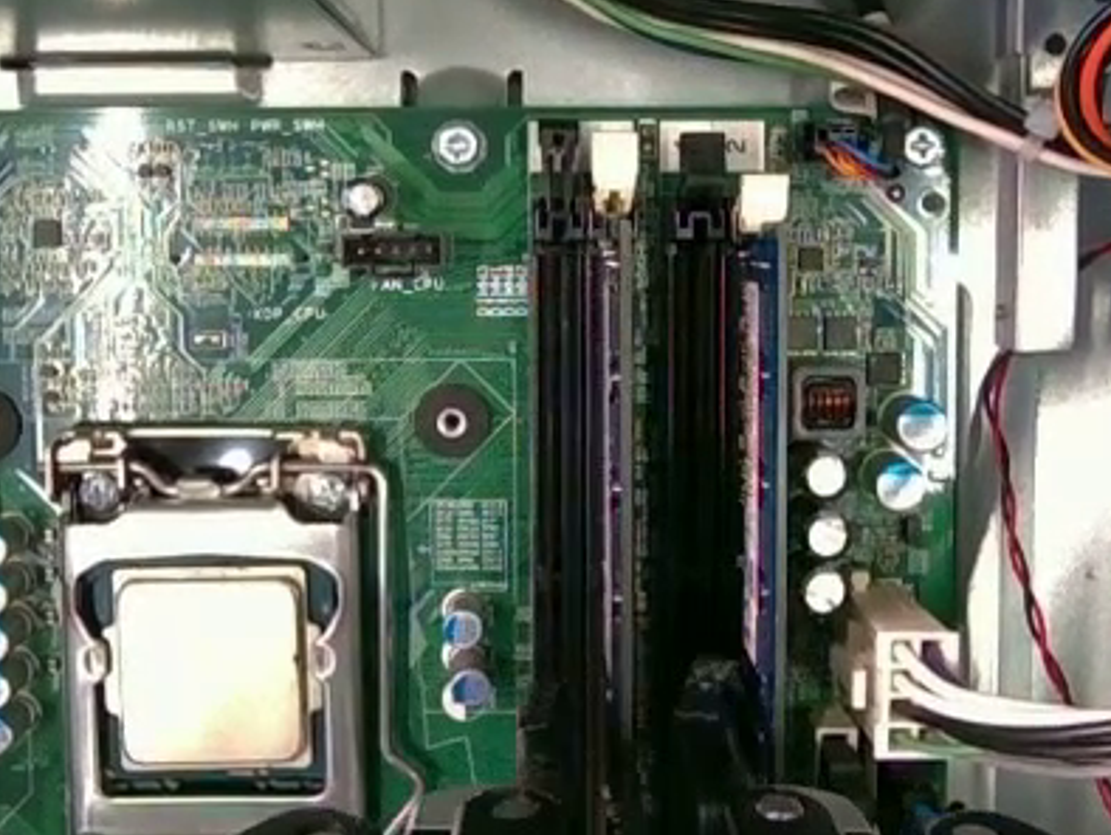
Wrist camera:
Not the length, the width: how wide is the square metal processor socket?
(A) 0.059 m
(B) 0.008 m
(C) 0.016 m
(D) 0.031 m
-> (D)
